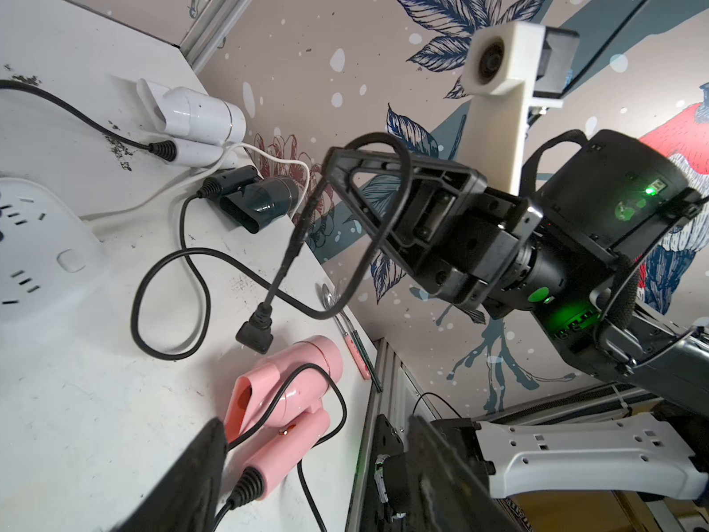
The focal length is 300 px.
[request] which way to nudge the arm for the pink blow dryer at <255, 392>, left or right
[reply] left
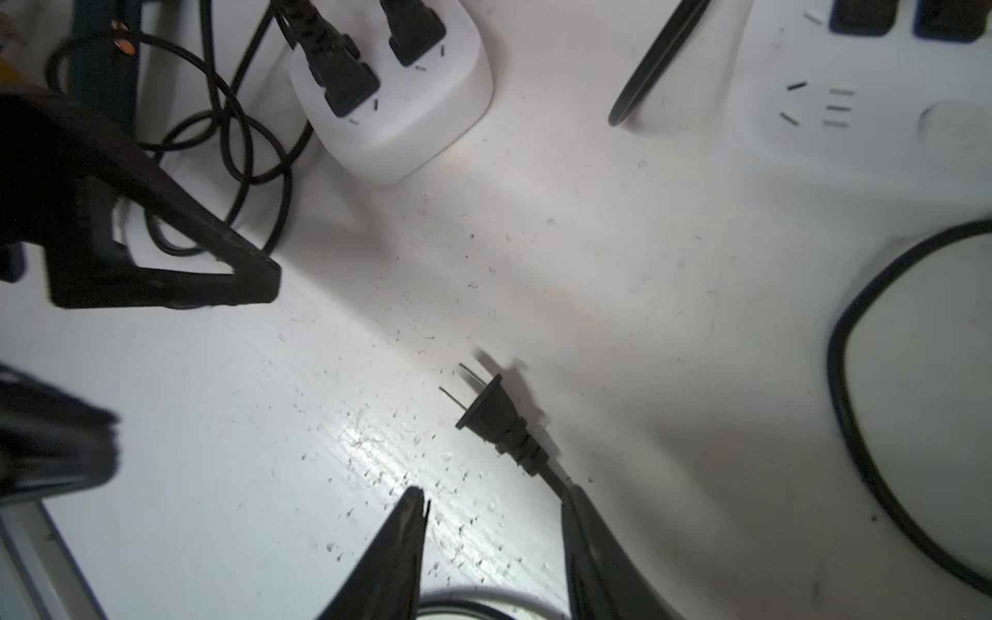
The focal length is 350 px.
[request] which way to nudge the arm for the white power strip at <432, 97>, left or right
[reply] left
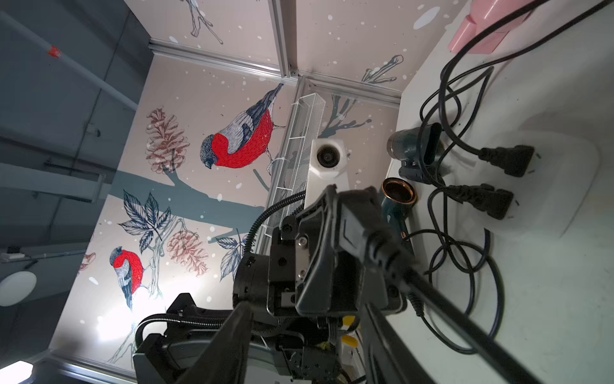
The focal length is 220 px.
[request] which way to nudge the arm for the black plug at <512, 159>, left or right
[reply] right
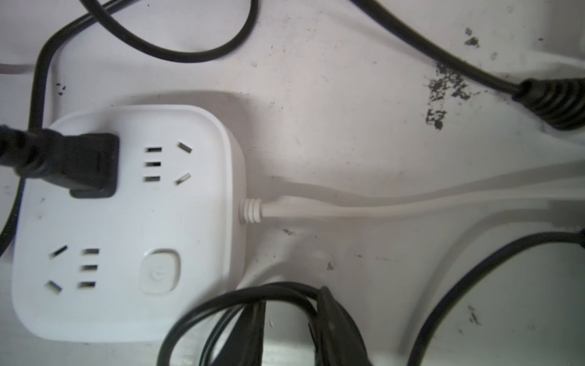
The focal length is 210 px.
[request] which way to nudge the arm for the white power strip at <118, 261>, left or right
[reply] left
